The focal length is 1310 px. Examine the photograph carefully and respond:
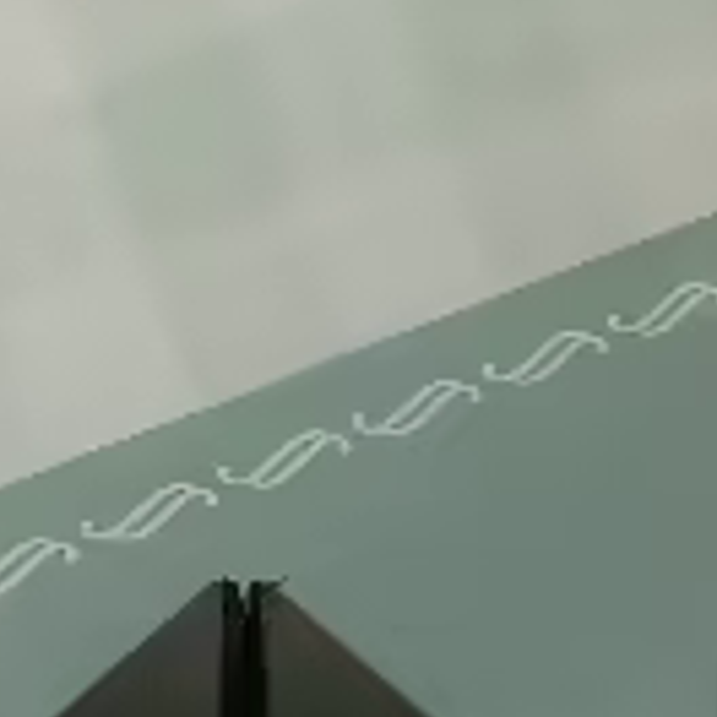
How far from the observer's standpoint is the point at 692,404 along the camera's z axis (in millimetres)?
340

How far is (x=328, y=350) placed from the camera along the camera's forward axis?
314 millimetres

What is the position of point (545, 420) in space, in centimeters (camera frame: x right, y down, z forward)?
(4.7, 1.6, 33.0)

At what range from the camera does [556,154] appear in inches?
12.98

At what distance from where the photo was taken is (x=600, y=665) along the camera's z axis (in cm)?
33.5

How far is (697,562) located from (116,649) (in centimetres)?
15.0

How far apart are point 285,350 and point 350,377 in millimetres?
17

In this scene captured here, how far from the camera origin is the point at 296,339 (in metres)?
0.312

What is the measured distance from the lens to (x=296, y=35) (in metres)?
0.312

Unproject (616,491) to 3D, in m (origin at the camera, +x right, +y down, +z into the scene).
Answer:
(0.065, 0.034, 0.335)

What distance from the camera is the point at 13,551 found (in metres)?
0.295

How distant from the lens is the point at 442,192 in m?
0.322

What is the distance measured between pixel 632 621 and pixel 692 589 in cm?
1.8

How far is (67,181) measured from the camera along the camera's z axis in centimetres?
29.8

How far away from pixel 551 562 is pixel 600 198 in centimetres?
9.2

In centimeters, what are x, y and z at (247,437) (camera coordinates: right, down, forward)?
(-2.6, 1.9, 30.9)

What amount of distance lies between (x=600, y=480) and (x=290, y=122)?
0.388ft

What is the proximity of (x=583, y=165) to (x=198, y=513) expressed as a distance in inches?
5.05
